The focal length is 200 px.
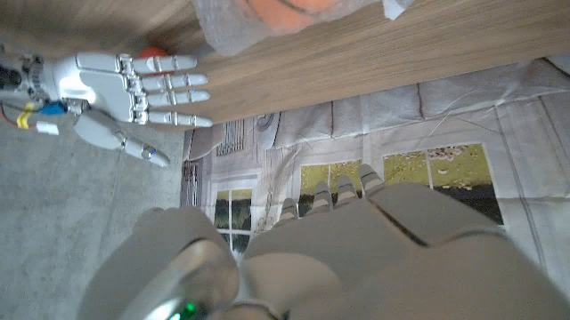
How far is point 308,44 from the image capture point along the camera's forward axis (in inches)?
13.26

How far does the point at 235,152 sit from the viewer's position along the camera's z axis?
26.71 inches

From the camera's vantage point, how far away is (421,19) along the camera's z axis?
277 millimetres

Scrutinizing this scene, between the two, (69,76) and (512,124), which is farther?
(512,124)

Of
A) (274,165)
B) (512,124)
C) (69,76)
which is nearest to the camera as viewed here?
(69,76)

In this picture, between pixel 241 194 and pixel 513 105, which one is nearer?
pixel 513 105

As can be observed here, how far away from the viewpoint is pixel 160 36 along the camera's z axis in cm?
34.7

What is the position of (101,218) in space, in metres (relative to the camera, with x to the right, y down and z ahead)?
(-0.634, 0.173, 0.703)

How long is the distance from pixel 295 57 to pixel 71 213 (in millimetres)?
835

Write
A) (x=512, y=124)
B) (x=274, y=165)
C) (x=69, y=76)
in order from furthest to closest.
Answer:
(x=274, y=165)
(x=512, y=124)
(x=69, y=76)

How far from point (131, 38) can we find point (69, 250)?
2.218 ft

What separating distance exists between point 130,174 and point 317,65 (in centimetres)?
79.7

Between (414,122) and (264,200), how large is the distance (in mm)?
402

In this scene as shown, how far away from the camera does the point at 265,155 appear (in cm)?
60.9

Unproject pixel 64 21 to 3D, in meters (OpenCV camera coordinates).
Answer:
(-0.366, -0.224, 0.336)

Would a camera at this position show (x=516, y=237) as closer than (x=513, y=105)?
Yes

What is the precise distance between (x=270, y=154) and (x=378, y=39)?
37.5 centimetres

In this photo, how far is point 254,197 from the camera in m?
0.606

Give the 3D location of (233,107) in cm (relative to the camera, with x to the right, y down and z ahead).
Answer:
(-13.8, -15.7, 58.1)

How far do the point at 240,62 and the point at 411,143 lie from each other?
365 mm

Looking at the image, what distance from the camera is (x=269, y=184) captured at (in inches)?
22.94

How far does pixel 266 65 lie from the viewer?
1.300ft

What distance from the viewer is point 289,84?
0.451 metres
